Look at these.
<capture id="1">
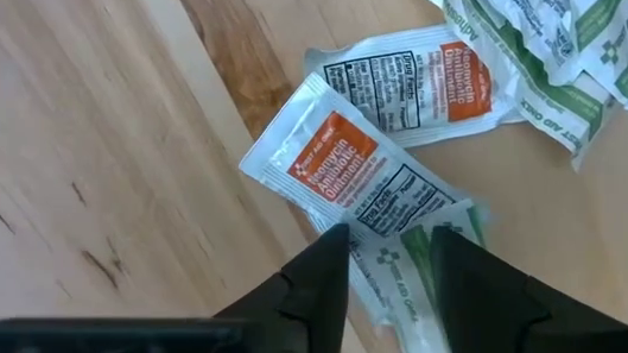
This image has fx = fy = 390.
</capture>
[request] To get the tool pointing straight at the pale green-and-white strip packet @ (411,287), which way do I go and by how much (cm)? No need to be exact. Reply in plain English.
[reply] To aim the arm at the pale green-and-white strip packet @ (411,287), jog it 0 cm right and 1 cm down.
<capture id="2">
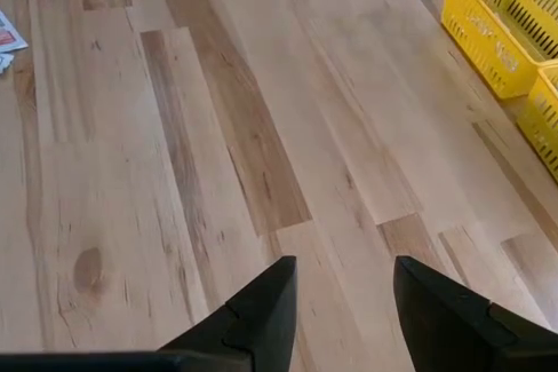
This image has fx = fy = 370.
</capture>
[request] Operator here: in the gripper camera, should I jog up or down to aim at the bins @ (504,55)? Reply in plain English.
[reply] To face the bins @ (504,55) head-on, the arm should shift in its camera frame up.
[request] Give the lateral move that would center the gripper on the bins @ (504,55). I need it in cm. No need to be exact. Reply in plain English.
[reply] To line the gripper up with the bins @ (504,55), it needs to move 16 cm right.
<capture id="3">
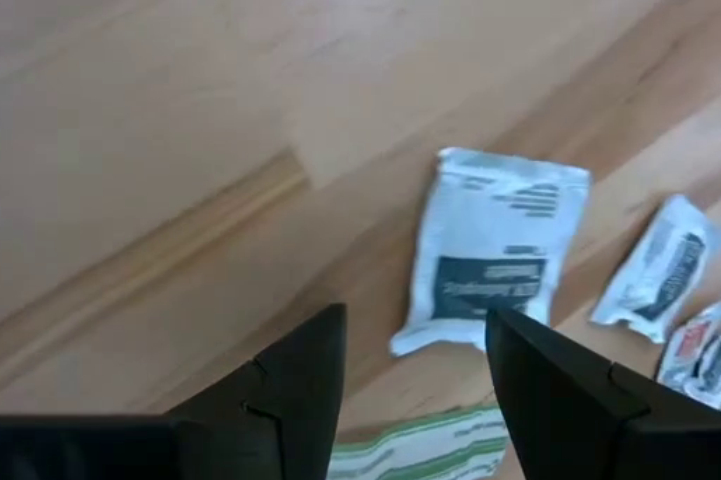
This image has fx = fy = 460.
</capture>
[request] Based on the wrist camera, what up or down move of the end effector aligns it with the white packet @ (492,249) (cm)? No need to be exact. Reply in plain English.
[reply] The gripper's vertical error to the white packet @ (492,249), expressed in its own frame, is 2 cm up.
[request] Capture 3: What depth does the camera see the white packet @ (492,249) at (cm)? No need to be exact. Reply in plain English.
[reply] The white packet @ (492,249) lies at roughly 11 cm from the camera.
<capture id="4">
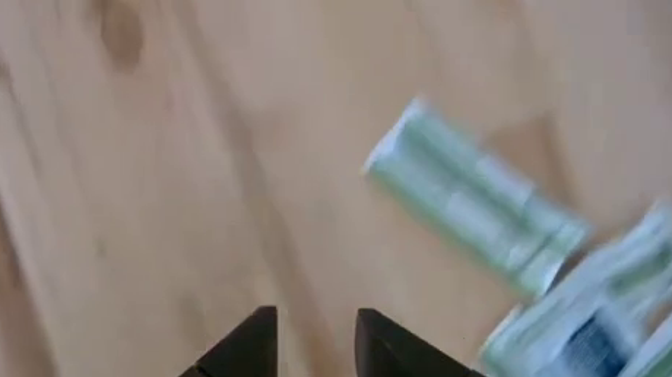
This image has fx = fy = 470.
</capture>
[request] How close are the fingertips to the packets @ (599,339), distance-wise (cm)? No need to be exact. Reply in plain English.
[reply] The packets @ (599,339) is located 13 cm from the end effector's fingertips.
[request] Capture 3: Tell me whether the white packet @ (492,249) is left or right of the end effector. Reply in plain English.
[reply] The side of the gripper that the white packet @ (492,249) is on is the right.
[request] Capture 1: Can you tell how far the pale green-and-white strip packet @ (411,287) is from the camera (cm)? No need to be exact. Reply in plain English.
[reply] Measured from the camera, the pale green-and-white strip packet @ (411,287) is 11 cm away.
